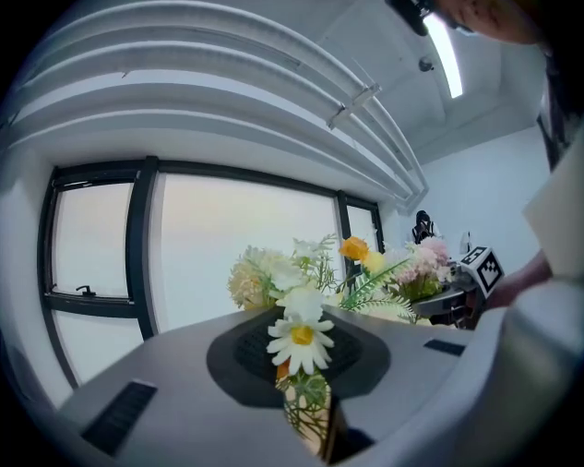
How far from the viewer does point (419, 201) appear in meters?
2.024

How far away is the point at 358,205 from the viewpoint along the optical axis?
1655mm

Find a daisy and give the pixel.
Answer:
[302,336]

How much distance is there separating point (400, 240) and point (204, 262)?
2.278 meters

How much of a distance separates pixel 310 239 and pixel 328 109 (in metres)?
1.004

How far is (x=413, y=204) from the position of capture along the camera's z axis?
2.110 metres

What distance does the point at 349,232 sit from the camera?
1.443m

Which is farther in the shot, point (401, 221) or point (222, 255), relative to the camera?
point (401, 221)

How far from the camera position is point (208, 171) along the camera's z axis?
2.708ft

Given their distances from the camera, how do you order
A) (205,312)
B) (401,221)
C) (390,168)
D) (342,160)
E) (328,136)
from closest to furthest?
(205,312)
(328,136)
(342,160)
(390,168)
(401,221)

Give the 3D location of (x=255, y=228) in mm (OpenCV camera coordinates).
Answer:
(-270, -37, 998)

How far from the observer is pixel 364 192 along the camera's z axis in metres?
1.532

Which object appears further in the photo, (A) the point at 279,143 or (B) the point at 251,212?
(B) the point at 251,212

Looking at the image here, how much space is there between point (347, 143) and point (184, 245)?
4.764 ft

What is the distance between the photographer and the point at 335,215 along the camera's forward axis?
147.5cm

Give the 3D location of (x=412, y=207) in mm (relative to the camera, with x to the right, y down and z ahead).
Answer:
(2286, -502, 2128)

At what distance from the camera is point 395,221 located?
1724 millimetres

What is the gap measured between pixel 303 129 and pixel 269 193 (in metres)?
0.553
